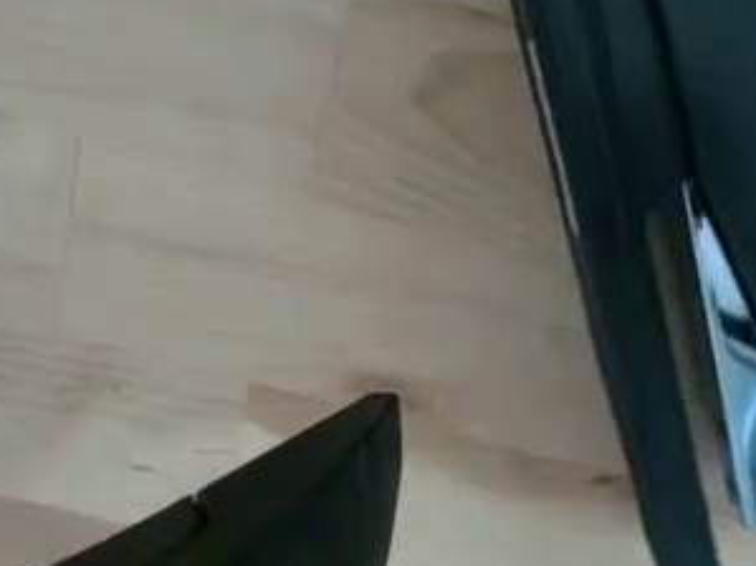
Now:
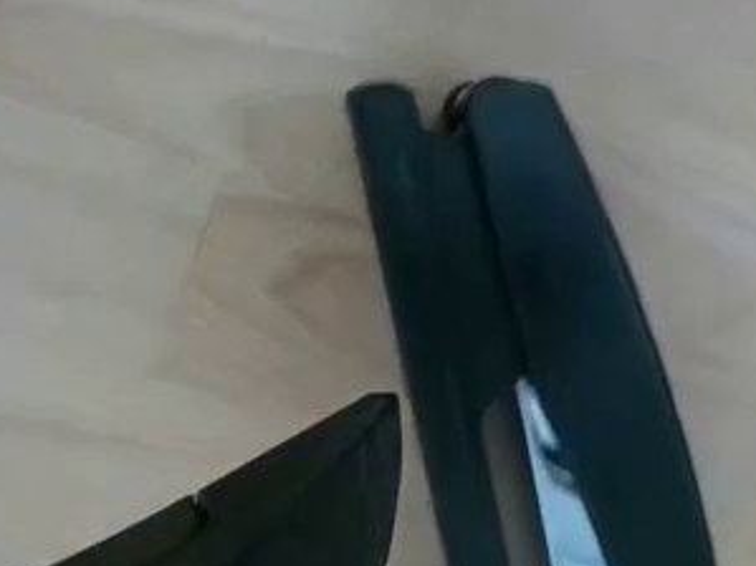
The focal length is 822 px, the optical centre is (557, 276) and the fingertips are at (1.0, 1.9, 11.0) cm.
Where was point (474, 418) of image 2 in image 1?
[639, 223]
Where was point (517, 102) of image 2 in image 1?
out of view
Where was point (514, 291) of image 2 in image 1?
[685, 96]
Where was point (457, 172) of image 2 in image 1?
out of view
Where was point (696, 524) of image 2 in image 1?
out of view
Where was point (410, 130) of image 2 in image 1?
out of view
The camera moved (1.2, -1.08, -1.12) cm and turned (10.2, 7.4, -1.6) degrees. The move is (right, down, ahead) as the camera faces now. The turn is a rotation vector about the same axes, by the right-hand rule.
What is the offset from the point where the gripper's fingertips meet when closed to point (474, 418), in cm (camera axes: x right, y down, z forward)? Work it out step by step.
Same point in image 1: (639, 223)
Lens distortion: small
With the camera's turn undone = (639, 223) rotated by (-10.2, -7.4, 1.6) degrees = (532, 371)
Parallax in x = 532 - 474 = 58 px
Pixels from centre = 532 - 557 = -25 px
Depth = (focal length * move right - pixels from centre * move ahead) / parallax = (822 * 1.2 - (-25) * (-1.12)) / 58 = (986.4 - 28) / 58 = 958.4 / 58 = 16.5 cm
Right of the camera = (x - centre x) * depth / focal length = (474 - 557) * 16.5 / 822 = -1.7 cm
Down from the camera = (y - centre y) * depth / focal length = (418 - 276) * 16.5 / 822 = 2.9 cm
From the fingertips = (right, down, depth) - fingertips = (-1.7, 2.9, 16.5) - (1.0, 1.9, 11.0) = (-2.7, 1.0, 5.5) cm
If I closed now, would that point be between the fingertips? no
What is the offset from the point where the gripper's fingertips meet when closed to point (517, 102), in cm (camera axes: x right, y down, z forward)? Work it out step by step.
Same point in image 1: out of view, so can't triangulate
Depth by eye: about 15.4 cm
Right of the camera = (x - centre x) * depth / focal length = (517 - 557) * 15.4 / 822 = -0.7 cm
Down from the camera = (y - centre y) * depth / focal length = (102 - 276) * 15.4 / 822 = -3.3 cm
From the fingertips = (right, down, depth) - fingertips = (-0.7, -3.3, 15.4) - (1.0, 1.9, 11.0) = (-1.7, -5.2, 4.4) cm
If I closed now, would that point be between the fingertips? no
